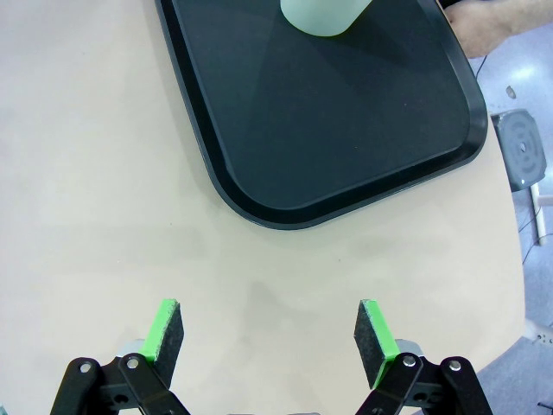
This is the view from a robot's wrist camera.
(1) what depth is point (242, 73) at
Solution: 23.2 cm
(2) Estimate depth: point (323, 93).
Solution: 24.0 cm
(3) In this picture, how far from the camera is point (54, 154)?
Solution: 21.6 cm
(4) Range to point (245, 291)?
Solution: 24.0 cm
